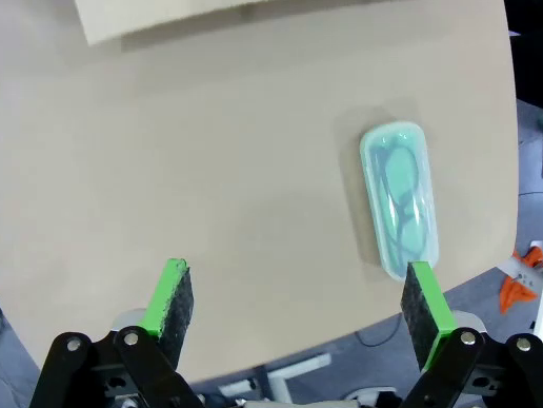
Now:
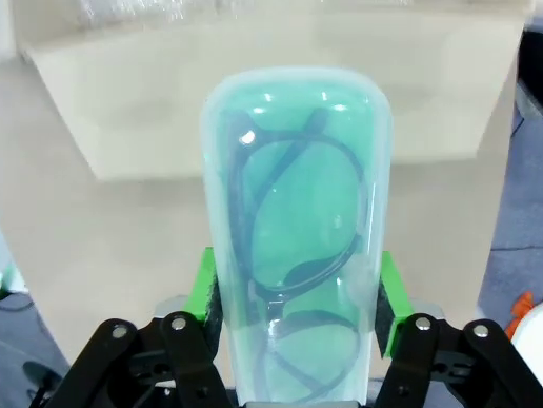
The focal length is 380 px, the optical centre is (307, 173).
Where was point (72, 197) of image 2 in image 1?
[42, 106]
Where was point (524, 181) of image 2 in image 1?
hidden
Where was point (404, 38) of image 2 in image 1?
out of view
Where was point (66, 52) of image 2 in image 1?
out of view
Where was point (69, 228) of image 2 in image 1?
[38, 155]
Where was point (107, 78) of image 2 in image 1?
out of view
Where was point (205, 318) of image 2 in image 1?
on the gripper
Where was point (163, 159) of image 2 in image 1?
out of view
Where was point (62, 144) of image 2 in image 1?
[33, 35]
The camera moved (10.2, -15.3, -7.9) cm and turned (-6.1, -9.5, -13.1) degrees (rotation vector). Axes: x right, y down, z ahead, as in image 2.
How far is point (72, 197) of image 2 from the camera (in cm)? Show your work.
In image 1: (42, 106)
Lens distortion: too large to triangulate
Estimated depth: about 35.7 cm
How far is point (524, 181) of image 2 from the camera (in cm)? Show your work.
In image 1: hidden, so can't triangulate
Estimated depth: about 141.0 cm
